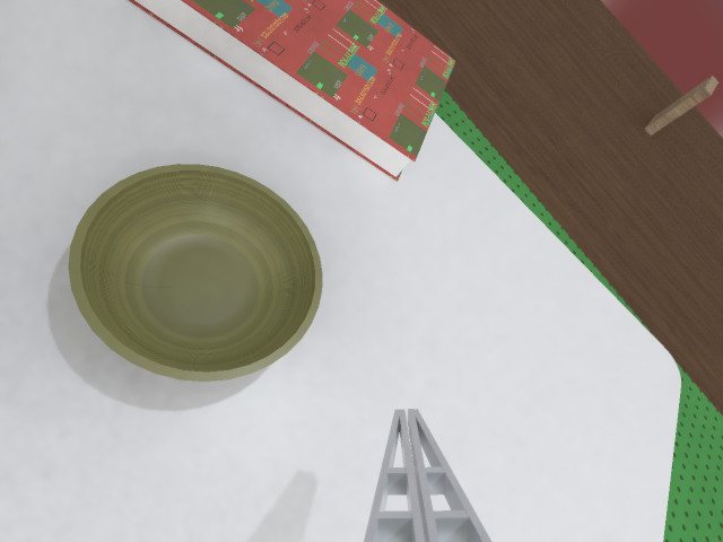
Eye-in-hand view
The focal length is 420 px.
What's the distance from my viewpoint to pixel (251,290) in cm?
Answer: 17.1
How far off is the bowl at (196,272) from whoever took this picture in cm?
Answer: 16.3
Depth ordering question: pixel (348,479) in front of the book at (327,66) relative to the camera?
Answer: Yep.
